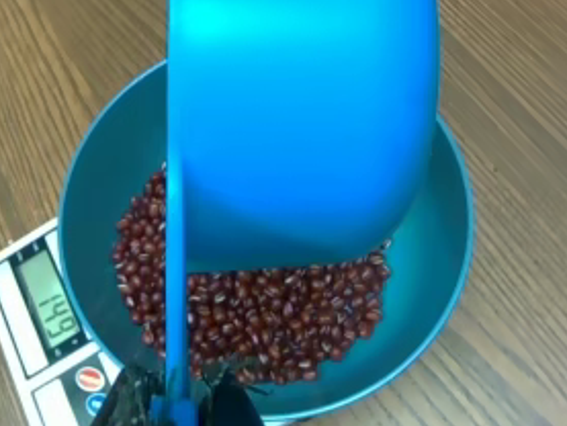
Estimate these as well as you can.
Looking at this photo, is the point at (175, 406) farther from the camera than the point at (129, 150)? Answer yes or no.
no
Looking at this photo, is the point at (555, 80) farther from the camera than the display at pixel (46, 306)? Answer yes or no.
yes
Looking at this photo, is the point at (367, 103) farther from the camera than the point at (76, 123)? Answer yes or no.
no
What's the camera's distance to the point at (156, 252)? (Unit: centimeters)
roughly 31.0 cm
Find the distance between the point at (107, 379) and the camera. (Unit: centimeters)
roughly 32.9 cm
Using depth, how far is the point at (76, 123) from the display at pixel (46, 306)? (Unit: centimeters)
roughly 12.3 cm
